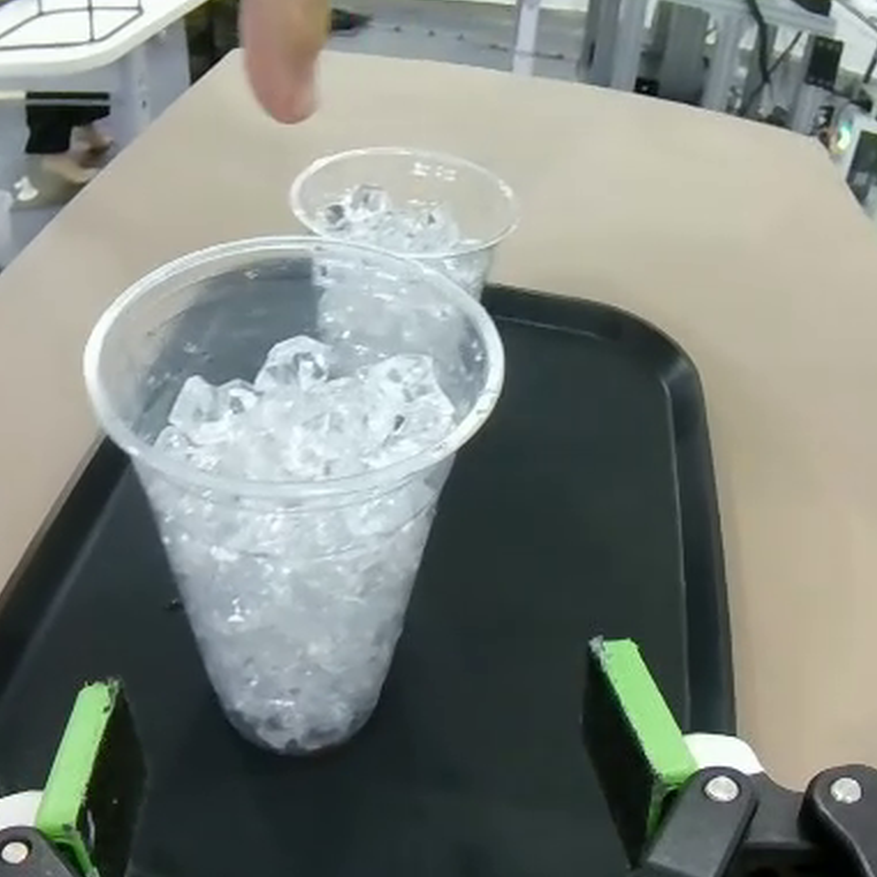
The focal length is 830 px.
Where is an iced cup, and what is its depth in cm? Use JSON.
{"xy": [295, 569], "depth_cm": 18.0}
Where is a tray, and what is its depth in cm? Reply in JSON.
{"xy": [454, 825], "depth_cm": 24.8}
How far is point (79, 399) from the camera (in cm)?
38.4
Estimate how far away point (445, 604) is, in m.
0.31
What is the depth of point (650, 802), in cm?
10.6
